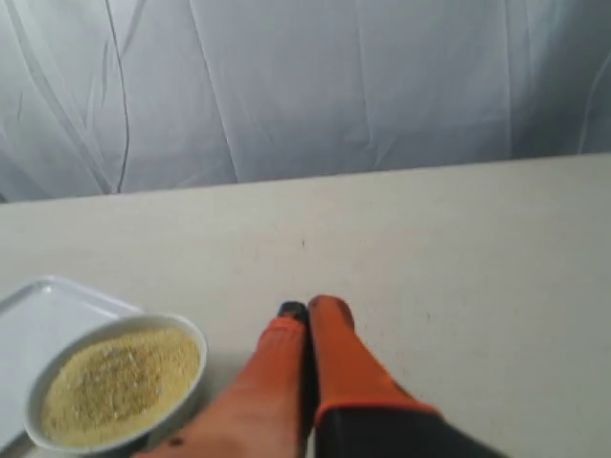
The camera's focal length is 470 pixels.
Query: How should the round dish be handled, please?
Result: Please keep it level and move it slowly so that its contents don't spill.
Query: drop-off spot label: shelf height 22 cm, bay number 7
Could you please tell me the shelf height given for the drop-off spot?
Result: The shelf height given for the drop-off spot is 22 cm.
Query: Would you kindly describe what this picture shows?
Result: Orange and black gripper fingers reach over a pale table with a round dish of yellowish, grainy material and a light tray on the left, in front of a grey sheet-like backdrop.
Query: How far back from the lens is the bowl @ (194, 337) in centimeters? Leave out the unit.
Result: 36.8
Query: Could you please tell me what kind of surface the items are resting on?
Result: A pale, light-coloured tabletop.
